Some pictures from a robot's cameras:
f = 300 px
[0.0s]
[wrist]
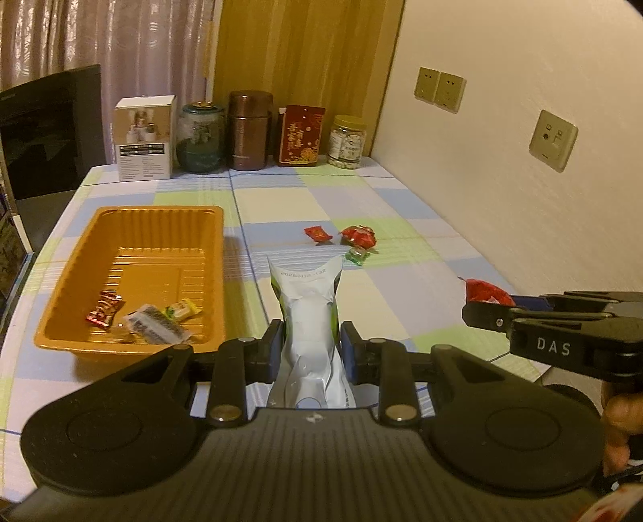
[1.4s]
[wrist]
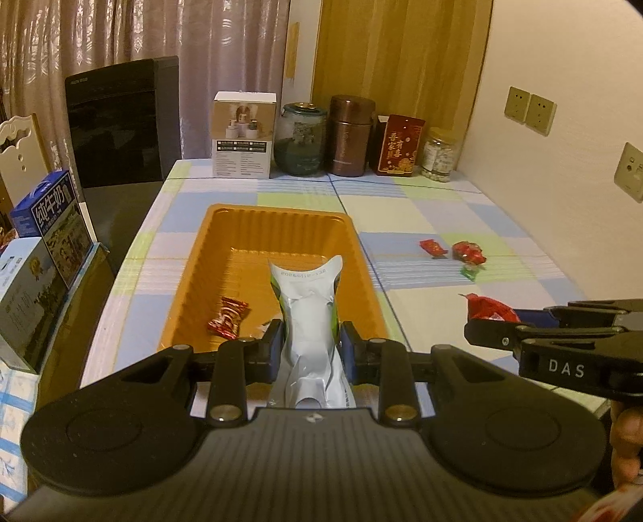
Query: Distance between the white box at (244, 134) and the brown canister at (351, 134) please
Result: About 25.1cm.
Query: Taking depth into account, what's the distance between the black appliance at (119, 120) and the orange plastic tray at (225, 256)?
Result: About 61.4cm.
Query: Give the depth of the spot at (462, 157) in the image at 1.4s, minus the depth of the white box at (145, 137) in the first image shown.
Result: 31.0cm.
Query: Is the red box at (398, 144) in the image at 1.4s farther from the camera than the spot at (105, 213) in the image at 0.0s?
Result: Yes.
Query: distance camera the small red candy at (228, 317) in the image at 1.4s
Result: About 33.0cm.
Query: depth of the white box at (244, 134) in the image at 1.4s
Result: About 59.6cm.
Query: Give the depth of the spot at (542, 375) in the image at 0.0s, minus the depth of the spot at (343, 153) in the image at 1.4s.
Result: -35.9cm.
